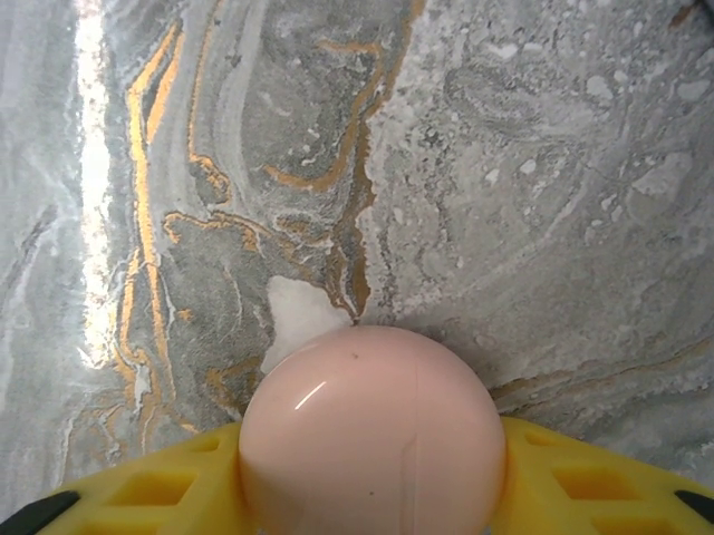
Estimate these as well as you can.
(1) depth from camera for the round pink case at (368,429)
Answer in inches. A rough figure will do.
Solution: 3 in
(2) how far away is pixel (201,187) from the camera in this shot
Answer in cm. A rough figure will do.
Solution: 8 cm
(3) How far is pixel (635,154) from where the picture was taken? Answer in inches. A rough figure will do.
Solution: 3 in
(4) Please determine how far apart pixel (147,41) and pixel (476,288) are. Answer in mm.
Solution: 76 mm
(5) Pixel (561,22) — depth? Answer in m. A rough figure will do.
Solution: 0.08 m
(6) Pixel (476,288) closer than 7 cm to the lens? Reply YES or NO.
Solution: NO
